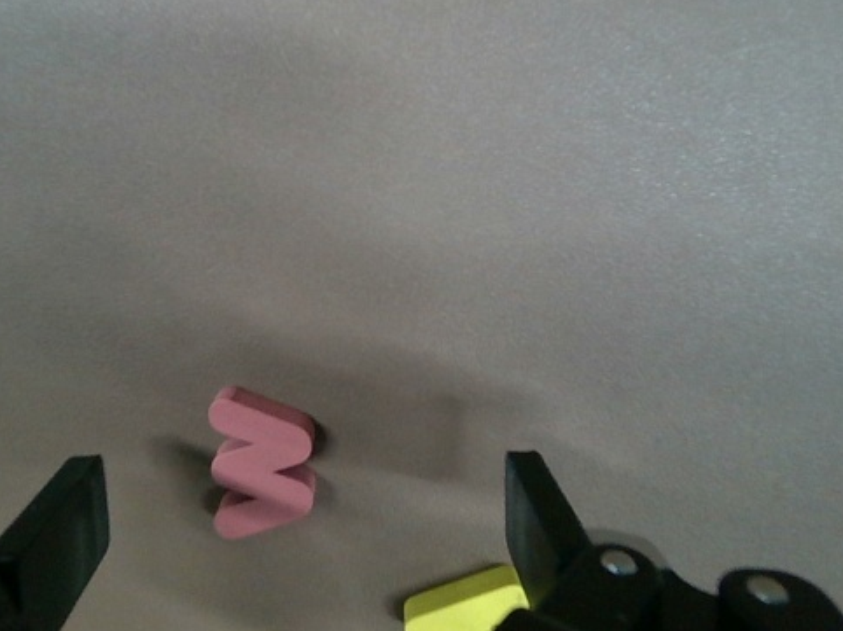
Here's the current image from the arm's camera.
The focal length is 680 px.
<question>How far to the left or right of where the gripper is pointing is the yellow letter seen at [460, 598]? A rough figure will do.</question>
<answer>Probably 0.04 m to the right.</answer>
